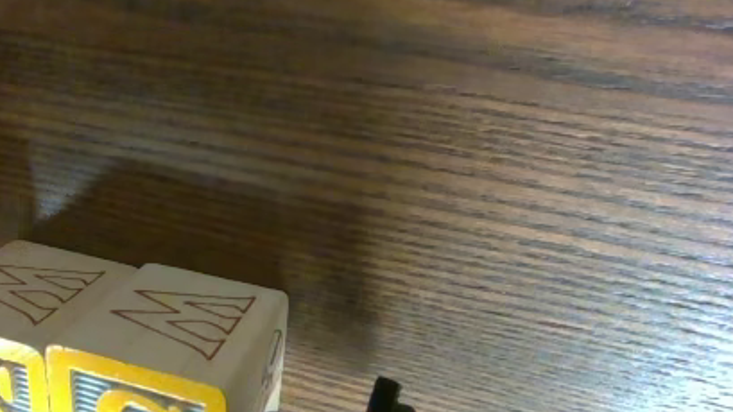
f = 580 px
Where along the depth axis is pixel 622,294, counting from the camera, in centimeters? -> 9.7
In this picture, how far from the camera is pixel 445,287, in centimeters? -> 10.2
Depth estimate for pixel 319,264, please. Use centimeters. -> 10.4
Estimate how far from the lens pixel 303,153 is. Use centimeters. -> 9.8
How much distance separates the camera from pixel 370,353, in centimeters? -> 10.8
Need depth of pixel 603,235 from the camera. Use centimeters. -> 9.5
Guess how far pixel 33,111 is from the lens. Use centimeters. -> 10.4
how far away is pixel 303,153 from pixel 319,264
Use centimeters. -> 2.0
